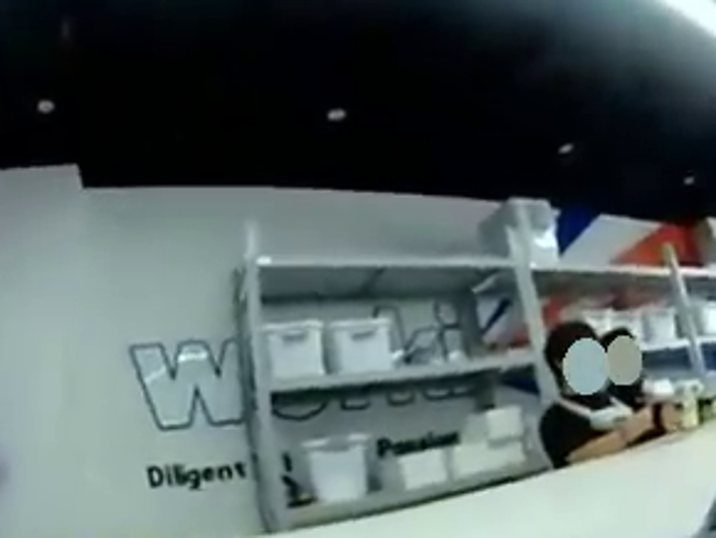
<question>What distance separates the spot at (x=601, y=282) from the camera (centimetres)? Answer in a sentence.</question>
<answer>The spot at (x=601, y=282) sits 345.0 cm from the camera.</answer>
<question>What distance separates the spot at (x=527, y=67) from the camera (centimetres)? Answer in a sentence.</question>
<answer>The spot at (x=527, y=67) sits 276.2 cm from the camera.</answer>
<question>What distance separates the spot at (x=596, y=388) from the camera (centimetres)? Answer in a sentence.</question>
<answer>The spot at (x=596, y=388) sits 167.3 cm from the camera.</answer>
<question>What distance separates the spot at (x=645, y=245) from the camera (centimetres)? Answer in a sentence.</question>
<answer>The spot at (x=645, y=245) sits 444.6 cm from the camera.</answer>
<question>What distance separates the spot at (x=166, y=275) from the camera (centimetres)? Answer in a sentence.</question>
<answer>The spot at (x=166, y=275) sits 285.9 cm from the camera.</answer>
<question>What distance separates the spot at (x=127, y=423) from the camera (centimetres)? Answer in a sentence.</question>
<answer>The spot at (x=127, y=423) sits 247.0 cm from the camera.</answer>
